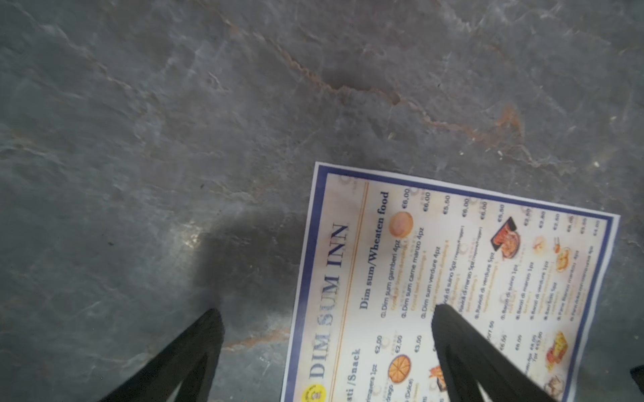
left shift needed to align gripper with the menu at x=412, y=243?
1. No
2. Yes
1
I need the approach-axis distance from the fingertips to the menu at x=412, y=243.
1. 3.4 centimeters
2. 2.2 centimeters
1
